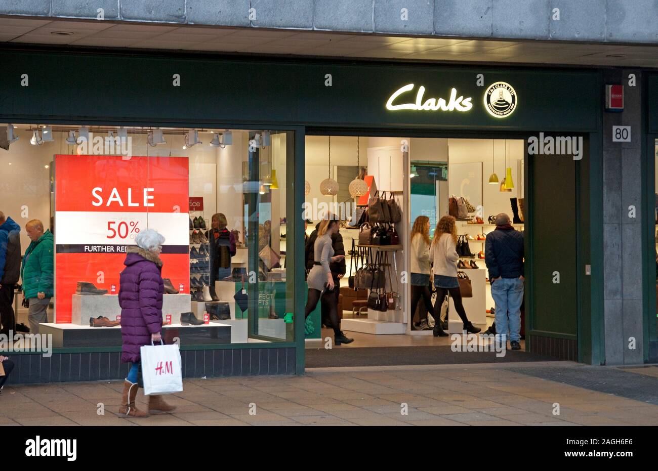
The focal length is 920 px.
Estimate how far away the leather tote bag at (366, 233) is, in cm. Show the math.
Edges: (365, 222), (364, 245)
Actual size: about 38.6 cm
Size in the image = sqrt((365 - 364)^2 + (245 - 222)^2) = 23 px
Distance from the camera = focal length * actual size / size in the image = 920 * 38.6 / 23 = 1544.0 cm
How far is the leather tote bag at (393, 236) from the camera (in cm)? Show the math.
Edges: (391, 225), (395, 245)
Actual size: about 32.3 cm
Size in the image = sqrt((395 - 391)^2 + (245 - 225)^2) = 20 px
Distance from the camera = focal length * actual size / size in the image = 920 * 32.3 / 20 = 1485.8 cm
